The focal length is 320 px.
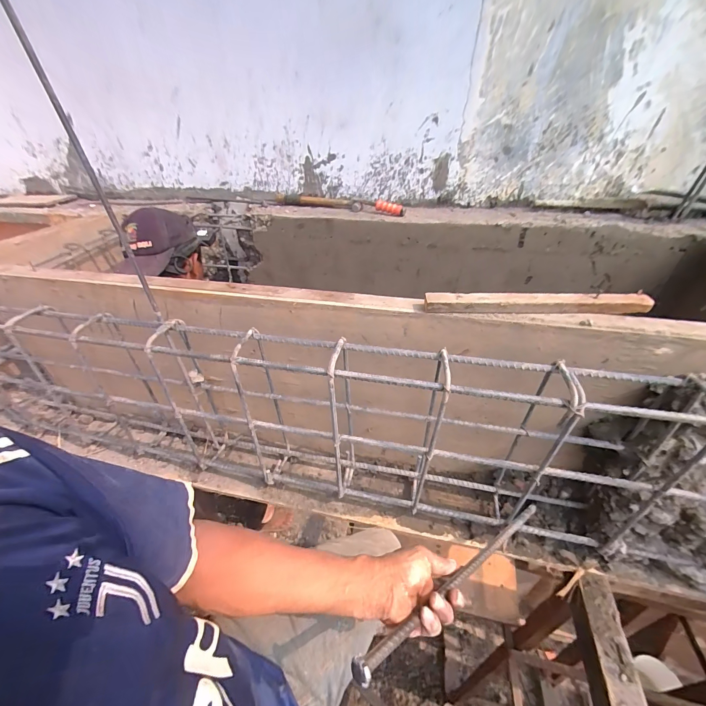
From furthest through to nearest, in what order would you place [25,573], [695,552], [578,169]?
[578,169] > [695,552] > [25,573]

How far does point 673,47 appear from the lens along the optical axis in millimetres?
756

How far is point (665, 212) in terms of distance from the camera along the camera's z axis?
0.924m

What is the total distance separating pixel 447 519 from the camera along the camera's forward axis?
648mm

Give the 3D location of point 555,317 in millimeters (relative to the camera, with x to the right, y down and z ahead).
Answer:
(317, -56, 504)

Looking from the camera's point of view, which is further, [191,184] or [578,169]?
[191,184]

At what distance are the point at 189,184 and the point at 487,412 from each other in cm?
139.8

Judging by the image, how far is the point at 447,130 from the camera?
967 millimetres

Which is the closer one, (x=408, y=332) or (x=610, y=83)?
(x=408, y=332)

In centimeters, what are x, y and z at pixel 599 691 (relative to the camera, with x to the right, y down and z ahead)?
(36.5, 50.1, 47.6)

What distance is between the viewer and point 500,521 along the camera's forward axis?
597 millimetres

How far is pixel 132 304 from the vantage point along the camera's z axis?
0.670m

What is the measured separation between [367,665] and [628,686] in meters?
0.457

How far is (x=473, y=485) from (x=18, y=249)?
1343 millimetres

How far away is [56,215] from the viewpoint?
47.12 inches

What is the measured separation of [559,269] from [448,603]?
921mm

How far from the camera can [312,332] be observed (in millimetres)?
583

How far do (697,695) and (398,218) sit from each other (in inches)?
80.70

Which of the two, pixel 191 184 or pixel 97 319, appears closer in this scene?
pixel 97 319

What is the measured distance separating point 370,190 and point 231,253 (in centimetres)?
68.1

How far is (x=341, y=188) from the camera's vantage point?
115.4 cm

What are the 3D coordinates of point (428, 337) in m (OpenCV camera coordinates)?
(0.128, -0.026, 0.548)

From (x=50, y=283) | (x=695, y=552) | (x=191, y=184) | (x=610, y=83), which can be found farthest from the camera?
(x=191, y=184)
